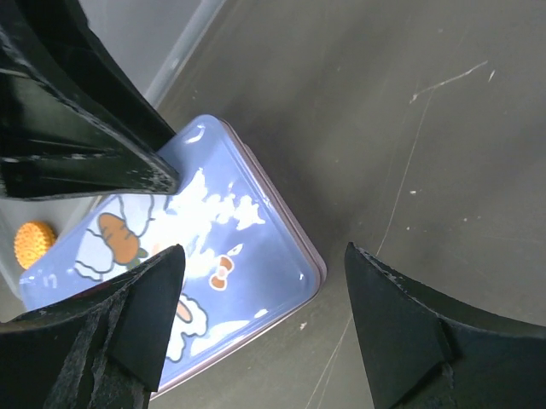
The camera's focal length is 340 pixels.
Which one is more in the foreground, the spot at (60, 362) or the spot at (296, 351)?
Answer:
spot at (60, 362)
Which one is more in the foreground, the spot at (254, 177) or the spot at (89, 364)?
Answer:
spot at (89, 364)
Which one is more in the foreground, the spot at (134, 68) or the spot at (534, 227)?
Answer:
spot at (534, 227)
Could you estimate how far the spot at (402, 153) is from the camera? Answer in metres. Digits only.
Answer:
0.191
